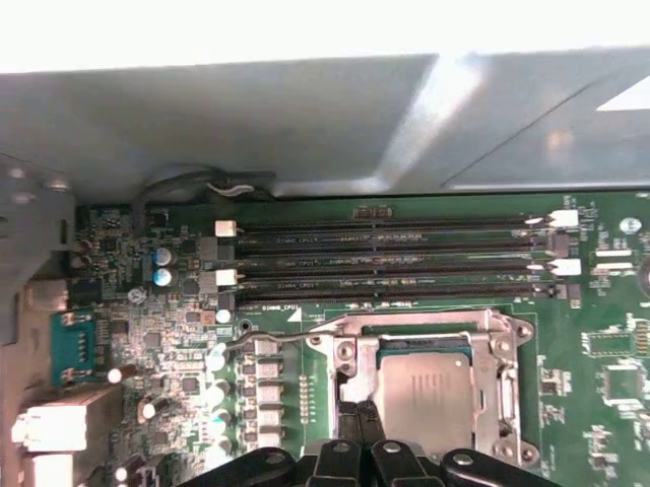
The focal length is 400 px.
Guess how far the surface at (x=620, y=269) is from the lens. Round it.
Roughly 0.18 m.
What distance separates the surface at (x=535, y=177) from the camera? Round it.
Roughly 0.16 m.
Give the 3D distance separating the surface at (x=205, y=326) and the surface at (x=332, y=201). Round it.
Roughly 0.08 m.
